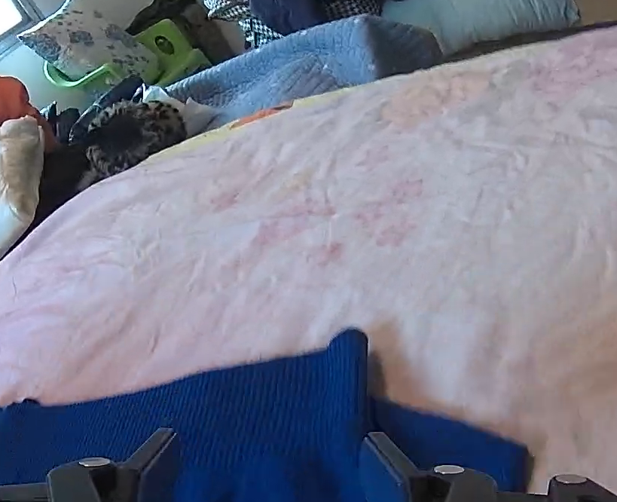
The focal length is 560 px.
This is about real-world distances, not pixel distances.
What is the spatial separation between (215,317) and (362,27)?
525 millimetres

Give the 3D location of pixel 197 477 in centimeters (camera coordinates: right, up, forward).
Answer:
(-5.3, -10.7, 24.8)

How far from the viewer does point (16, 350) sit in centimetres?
46.0

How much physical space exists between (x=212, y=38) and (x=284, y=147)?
2236 mm

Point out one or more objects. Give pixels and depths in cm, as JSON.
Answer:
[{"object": "pink sheet", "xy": [545, 228], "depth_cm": 27.2}]

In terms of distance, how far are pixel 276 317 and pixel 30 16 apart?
253.9 cm

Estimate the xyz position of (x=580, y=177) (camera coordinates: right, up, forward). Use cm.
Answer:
(15.2, 4.4, 28.7)

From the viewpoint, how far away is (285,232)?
389mm

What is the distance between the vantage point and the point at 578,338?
0.698 feet

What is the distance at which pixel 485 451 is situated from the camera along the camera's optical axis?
0.189 metres

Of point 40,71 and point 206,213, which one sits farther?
point 40,71

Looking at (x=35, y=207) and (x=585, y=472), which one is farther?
(x=35, y=207)

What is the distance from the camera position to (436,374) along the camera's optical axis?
237mm

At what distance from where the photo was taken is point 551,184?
0.968ft

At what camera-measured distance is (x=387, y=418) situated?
0.738 feet

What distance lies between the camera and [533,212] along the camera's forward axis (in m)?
0.285

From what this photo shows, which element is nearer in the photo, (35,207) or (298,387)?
(298,387)

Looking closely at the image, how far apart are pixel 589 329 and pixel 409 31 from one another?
66.3 centimetres
